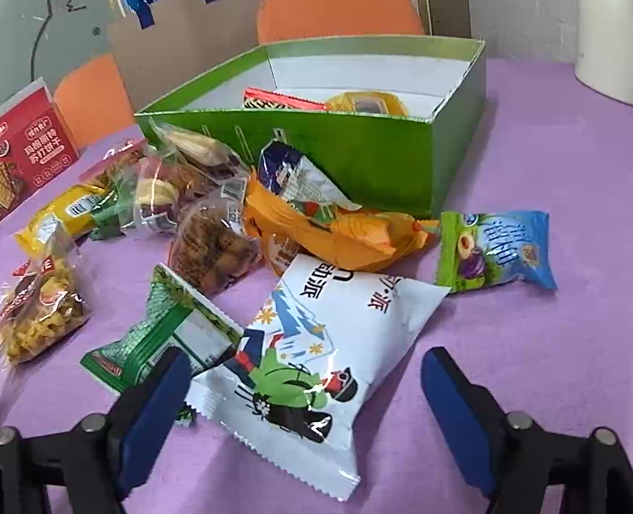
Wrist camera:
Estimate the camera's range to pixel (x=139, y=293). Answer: Around 19.6 cm.
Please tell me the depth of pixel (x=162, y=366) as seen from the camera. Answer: Around 9.2 cm.
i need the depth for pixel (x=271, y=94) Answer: Around 28.1 cm.
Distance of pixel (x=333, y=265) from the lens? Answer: Around 13.1 cm.
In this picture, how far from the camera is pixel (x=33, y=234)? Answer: Around 23.4 cm.
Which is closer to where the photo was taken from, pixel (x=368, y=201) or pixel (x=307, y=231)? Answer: Pixel (x=307, y=231).
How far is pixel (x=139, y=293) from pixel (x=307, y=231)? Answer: Around 13.4 cm.
